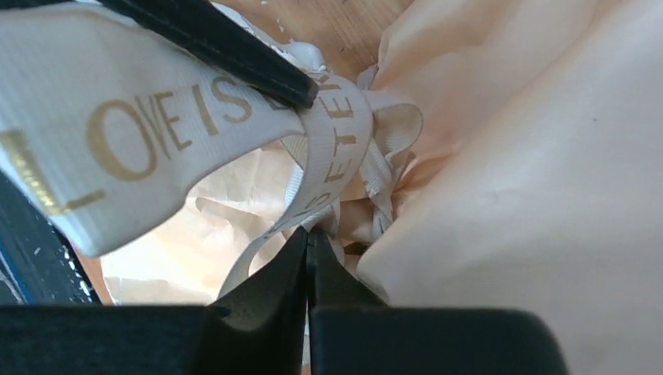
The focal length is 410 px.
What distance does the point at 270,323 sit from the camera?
0.206ft

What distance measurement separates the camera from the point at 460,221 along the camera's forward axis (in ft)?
0.341

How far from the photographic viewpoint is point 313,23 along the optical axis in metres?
0.182

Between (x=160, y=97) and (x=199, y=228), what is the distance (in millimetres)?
103

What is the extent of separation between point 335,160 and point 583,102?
2.35 inches

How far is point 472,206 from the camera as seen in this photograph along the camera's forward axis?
0.335 ft

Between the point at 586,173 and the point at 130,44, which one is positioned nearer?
the point at 130,44

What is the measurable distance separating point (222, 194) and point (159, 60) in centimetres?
8.2

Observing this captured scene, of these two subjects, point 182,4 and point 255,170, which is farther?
point 255,170

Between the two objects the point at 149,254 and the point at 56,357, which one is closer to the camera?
the point at 56,357

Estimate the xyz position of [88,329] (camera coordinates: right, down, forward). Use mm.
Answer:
(-19, 11, 32)

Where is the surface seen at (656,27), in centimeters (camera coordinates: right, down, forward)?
(6.9, -3.4, 8.6)

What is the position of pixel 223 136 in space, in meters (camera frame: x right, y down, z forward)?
(-0.019, -0.009, 0.073)

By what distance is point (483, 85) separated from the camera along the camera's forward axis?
0.440 feet

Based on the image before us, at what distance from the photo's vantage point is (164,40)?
0.067m

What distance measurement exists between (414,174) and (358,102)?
0.137ft

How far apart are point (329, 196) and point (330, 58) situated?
89mm

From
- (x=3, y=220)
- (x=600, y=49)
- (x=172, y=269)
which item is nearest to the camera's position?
(x=600, y=49)

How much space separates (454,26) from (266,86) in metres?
0.080

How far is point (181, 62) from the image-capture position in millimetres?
69

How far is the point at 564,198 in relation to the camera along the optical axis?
100 mm

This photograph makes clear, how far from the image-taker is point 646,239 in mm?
104

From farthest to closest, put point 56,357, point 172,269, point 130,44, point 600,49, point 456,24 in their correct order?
point 172,269
point 456,24
point 600,49
point 130,44
point 56,357
